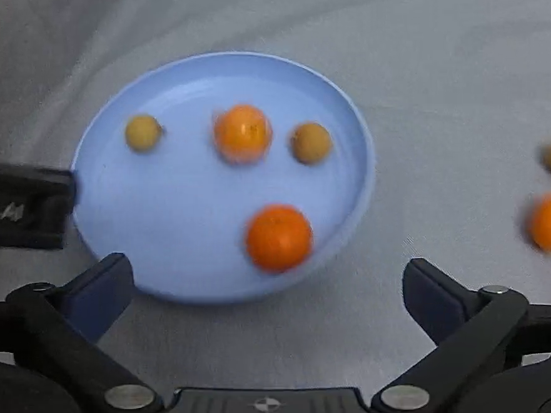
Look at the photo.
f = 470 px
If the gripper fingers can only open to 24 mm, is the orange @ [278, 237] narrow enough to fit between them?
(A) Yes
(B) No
B
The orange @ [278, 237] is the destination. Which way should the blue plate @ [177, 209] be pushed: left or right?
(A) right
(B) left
A
